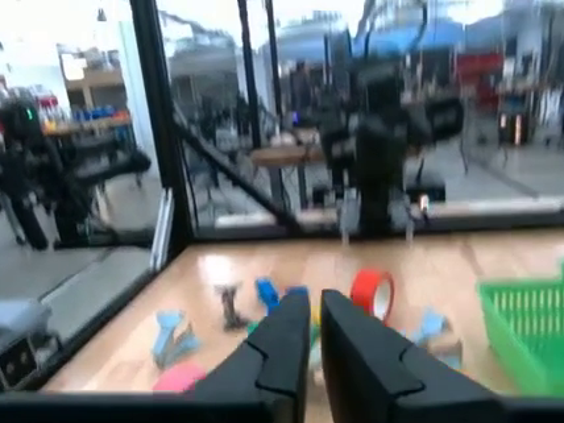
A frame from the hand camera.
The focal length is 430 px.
if the hand moves 20 centimeters straight ahead, does it still fall short of the orange tape roll at column 372, row 291
Reply YES or NO.
YES
Give the horizontal offset in the image from the fingertips to the orange tape roll at column 372, row 291. [cm]
right: 8.7
